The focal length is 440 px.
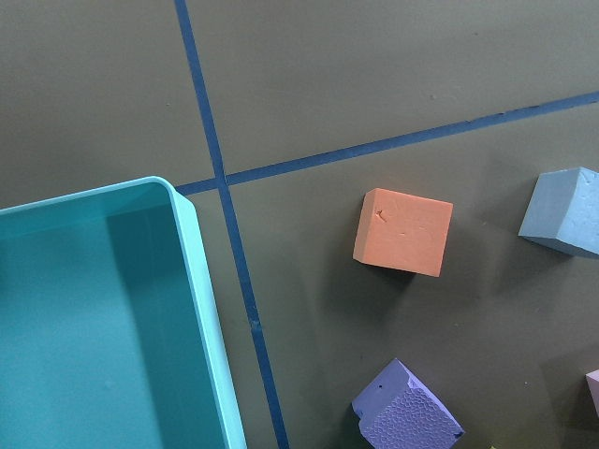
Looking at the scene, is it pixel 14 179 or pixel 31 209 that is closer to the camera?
pixel 31 209

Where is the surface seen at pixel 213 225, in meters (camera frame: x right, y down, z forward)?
(-0.078, -0.001, 0.396)

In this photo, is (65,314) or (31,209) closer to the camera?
(31,209)

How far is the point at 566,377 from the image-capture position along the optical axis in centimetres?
40.7

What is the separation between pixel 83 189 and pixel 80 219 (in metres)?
0.031

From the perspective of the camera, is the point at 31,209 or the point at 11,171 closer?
the point at 31,209

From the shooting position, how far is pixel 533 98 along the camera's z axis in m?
0.404

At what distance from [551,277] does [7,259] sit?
497 mm

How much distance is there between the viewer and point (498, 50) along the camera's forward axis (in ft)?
1.322

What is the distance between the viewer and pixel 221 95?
396mm

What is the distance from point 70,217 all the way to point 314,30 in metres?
0.270

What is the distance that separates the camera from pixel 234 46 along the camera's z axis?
0.396 metres

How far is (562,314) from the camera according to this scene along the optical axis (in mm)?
407

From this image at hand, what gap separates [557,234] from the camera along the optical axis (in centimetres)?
34.8

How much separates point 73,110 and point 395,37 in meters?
0.300

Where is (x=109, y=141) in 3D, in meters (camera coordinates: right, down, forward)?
(-0.171, -0.077, 0.392)

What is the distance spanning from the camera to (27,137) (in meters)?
0.389

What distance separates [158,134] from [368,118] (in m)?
0.191

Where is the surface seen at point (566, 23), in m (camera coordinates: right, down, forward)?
(0.249, -0.190, 0.404)

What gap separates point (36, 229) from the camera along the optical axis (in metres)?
0.381

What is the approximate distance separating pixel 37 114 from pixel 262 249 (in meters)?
0.235
